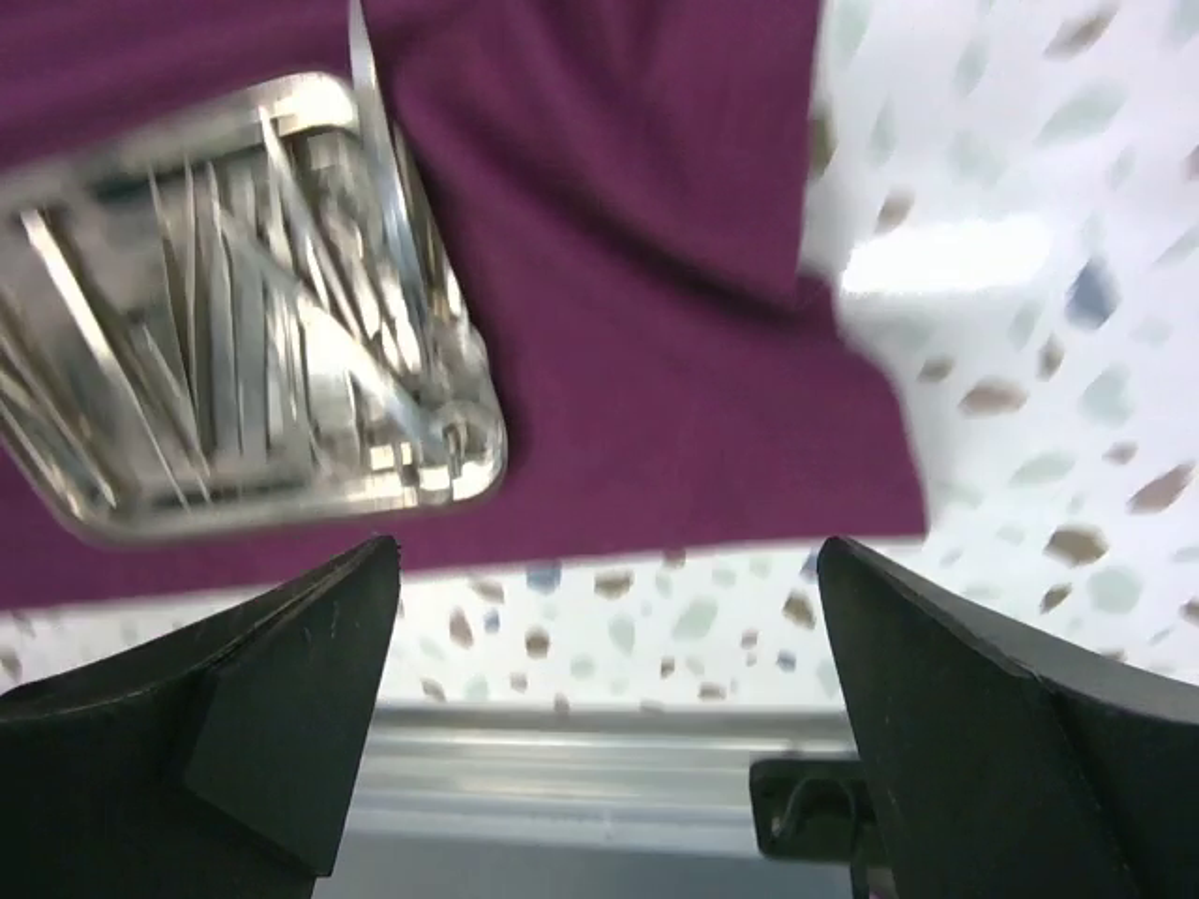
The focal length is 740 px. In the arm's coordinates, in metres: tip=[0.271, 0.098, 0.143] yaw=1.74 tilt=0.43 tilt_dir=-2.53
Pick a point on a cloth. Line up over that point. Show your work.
Cloth: at (609, 145)
Spot straight below the gripper: (682, 338)
Offset right in the image ≈ -0.027 m
Offset up in the image ≈ 0.064 m
Image right, in the arm's axes = (cos(yaw), sin(yaw)) = (cos(1.74), sin(1.74)) = (-0.168, 0.986)
Image up, in the arm's axes = (-sin(yaw), cos(yaw)) = (-0.986, -0.168)
Move = offset right * image right + offset up * image up = -0.027 * (-0.168, 0.986) + 0.064 * (-0.986, -0.168) = (-0.059, -0.037) m
New position = tip + move = (0.271, 0.098) + (-0.059, -0.037) = (0.212, 0.061) m
Distance to move = sqrt((-0.059)^2 + (-0.037)^2) = 0.070 m
Lined up before the move (within 0.02 m)? 0.070 >= 0.02, so no
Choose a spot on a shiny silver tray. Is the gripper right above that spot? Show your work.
Shiny silver tray: at (218, 369)
Spot straight below the gripper: (682, 338)
Offset right in the image ≈ -0.197 m
Offset up in the image ≈ -0.026 m
Image right, in the arm's axes = (cos(yaw), sin(yaw)) = (cos(1.74), sin(1.74)) = (-0.168, 0.986)
Image up, in the arm's axes = (-sin(yaw), cos(yaw)) = (-0.986, -0.168)
Move = offset right * image right + offset up * image up = -0.197 * (-0.168, 0.986) + (-0.026) * (-0.986, -0.168) = (0.059, -0.190) m
New position = tip + move = (0.271, 0.098) + (0.059, -0.190) = (0.330, -0.092) m
Distance to move = sqrt(0.059^2 + (-0.190)^2) = 0.199 m
Lined up (within 0.02 m)? 0.199 >= 0.02, so no
